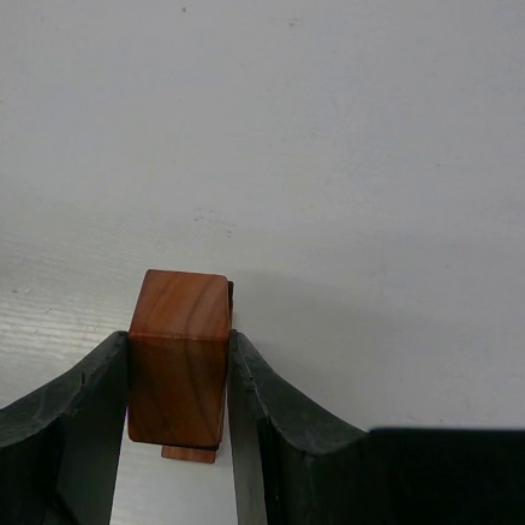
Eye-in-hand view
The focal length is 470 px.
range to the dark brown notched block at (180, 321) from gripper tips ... 0.4 inches
